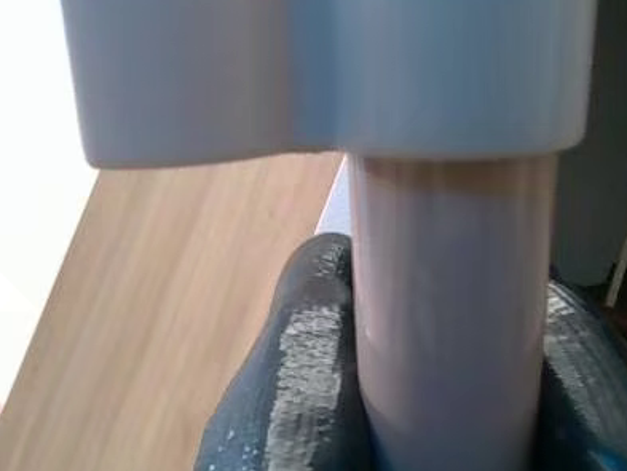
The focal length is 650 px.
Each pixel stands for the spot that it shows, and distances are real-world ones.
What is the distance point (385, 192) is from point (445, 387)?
0.059 ft

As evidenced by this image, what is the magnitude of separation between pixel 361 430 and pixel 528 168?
0.028 meters

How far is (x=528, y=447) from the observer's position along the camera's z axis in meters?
0.059

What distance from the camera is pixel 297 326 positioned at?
65mm

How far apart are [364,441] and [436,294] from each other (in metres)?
0.016

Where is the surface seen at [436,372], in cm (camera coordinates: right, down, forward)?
(1.1, 1.2, 5.5)

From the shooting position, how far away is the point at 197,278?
3.484 feet

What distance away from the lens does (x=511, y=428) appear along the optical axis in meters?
0.057

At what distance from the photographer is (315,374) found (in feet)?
0.196

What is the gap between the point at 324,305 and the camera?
0.218ft

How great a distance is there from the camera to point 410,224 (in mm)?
56

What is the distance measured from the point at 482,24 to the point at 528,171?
0.045 ft

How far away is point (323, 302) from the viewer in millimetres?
67

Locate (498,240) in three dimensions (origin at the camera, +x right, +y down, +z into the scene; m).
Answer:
(0.016, 0.000, 0.054)

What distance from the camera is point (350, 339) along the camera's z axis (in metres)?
0.064

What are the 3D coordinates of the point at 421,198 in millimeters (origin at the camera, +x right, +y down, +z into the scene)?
(9, -3, 56)
